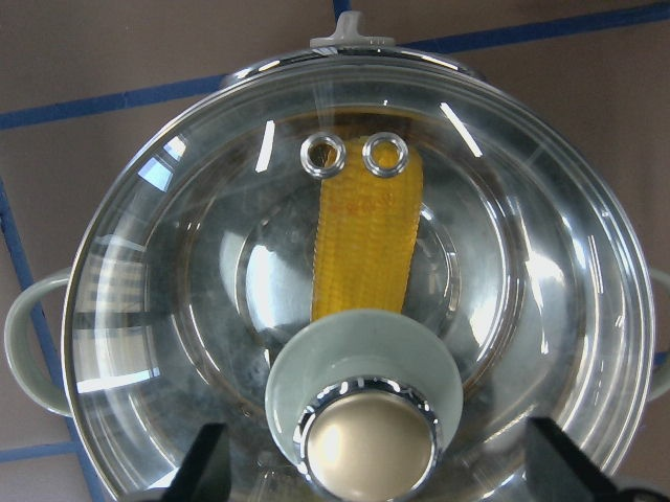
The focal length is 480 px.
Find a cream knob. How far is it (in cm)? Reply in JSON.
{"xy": [365, 449], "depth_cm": 13.9}
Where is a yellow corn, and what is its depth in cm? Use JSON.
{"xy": [365, 241], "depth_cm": 22.9}
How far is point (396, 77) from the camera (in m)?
0.18
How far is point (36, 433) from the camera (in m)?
0.36
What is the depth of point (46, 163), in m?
0.31
